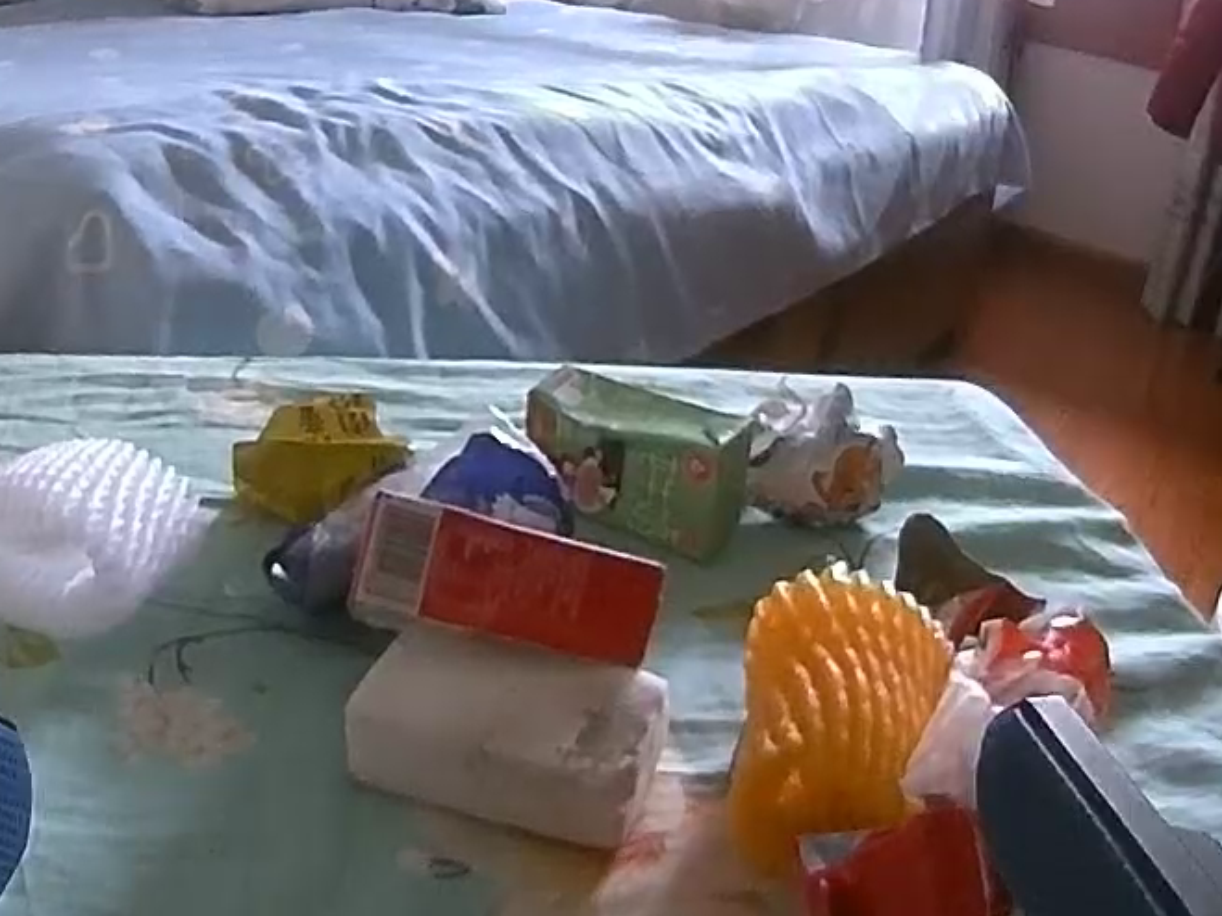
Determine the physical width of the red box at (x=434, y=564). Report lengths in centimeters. 3.6 cm wide.
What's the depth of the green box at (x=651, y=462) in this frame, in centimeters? It's 46.8 cm away.
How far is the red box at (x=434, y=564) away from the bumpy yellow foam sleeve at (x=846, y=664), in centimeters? That's roughly 12.9 cm.
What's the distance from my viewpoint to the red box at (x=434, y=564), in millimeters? Somewhere near 358 mm.
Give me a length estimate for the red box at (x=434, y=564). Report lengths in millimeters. 94 mm, roughly.
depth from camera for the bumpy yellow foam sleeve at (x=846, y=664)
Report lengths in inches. About 12.6 in.
